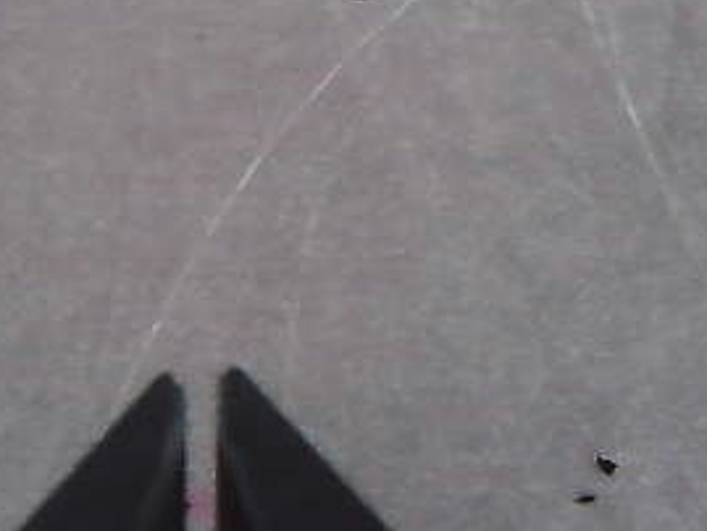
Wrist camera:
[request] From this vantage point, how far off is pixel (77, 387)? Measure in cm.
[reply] 28.1 cm.
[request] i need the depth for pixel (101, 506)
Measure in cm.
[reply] 9.4 cm.
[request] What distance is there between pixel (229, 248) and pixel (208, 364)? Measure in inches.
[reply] 1.8 in.
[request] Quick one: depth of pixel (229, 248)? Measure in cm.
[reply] 33.1 cm.
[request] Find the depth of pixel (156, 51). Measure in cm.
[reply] 40.9 cm.
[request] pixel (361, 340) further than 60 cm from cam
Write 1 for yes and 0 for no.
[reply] 0
